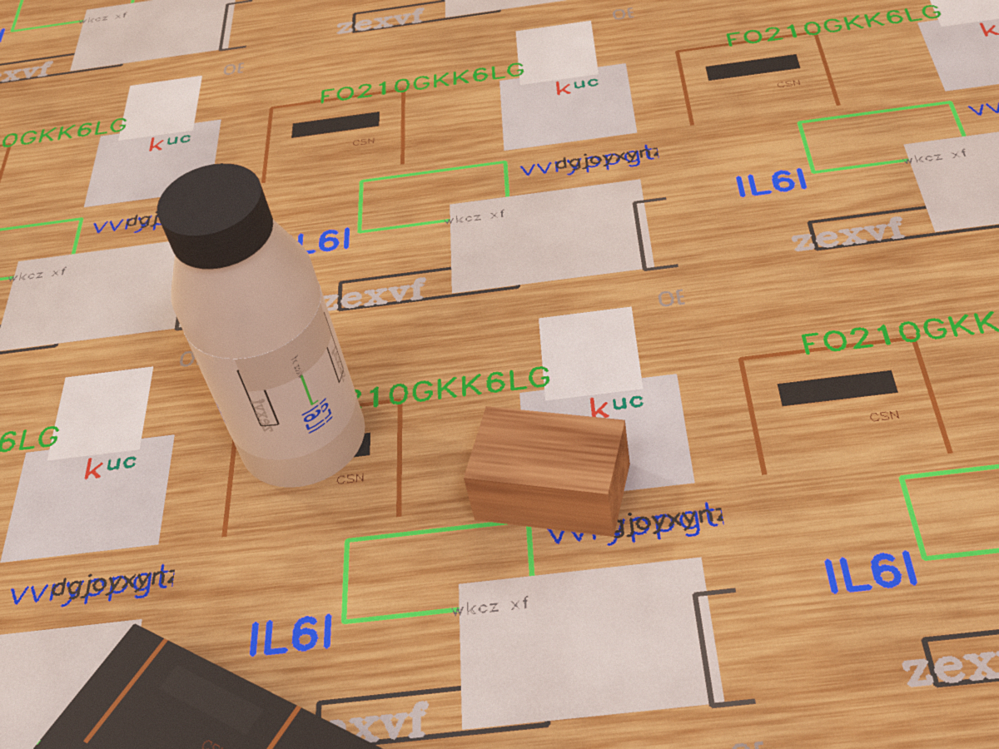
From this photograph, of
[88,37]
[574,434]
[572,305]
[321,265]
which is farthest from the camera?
[88,37]

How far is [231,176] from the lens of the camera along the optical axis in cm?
39.8

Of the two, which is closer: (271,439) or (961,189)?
(271,439)

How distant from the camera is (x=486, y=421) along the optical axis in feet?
1.433

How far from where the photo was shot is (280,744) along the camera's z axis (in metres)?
0.374

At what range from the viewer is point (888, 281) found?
0.482m

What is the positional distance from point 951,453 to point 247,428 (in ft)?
0.716

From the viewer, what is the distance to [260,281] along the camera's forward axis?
0.399 meters

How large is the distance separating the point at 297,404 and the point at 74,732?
0.114 meters

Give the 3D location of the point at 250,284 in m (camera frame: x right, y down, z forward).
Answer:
(-0.071, -0.026, 0.398)

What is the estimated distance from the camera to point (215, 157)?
0.579 meters

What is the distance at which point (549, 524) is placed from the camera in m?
0.432

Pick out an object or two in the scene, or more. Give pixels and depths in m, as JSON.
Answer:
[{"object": "block", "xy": [549, 470], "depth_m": 0.421}]

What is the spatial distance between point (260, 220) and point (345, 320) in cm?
11.7

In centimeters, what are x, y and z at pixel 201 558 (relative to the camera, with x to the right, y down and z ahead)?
(-9.5, 5.9, 44.5)

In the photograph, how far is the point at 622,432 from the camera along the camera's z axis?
42.6 cm

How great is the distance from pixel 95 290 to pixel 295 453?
0.458 ft

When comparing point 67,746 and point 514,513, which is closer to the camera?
point 67,746
